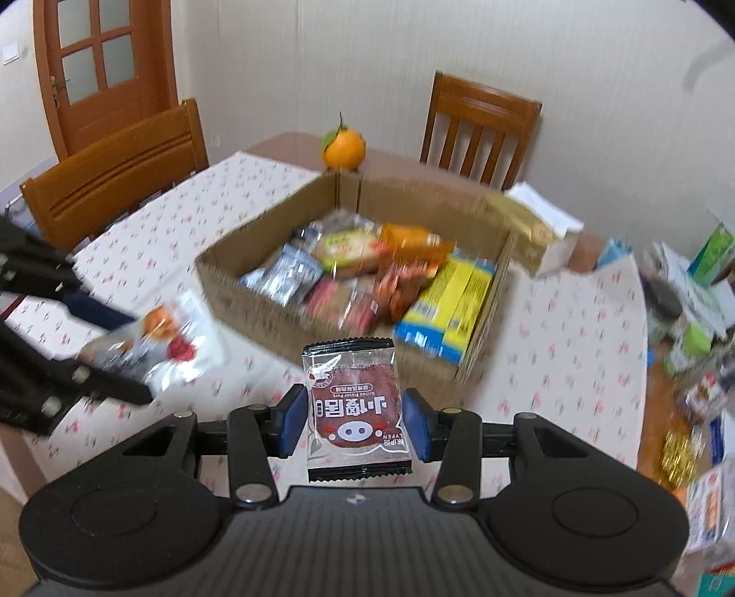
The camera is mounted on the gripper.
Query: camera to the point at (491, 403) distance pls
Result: Approx. 11.8 in
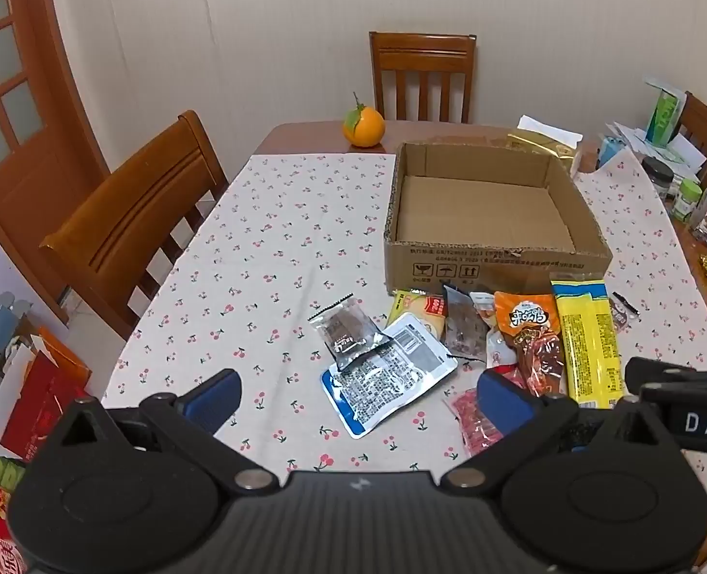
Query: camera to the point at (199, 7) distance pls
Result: Approx. 41.2 in
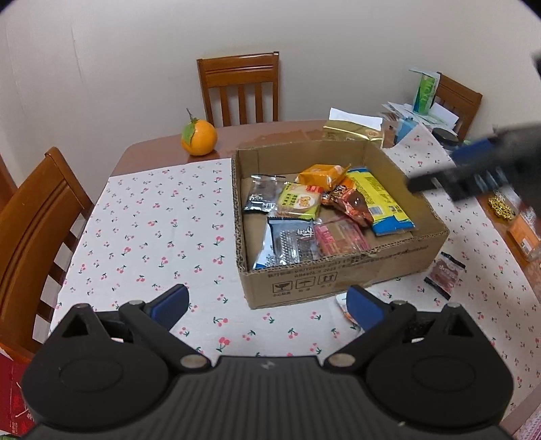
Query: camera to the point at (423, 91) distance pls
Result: Approx. 37.2 in
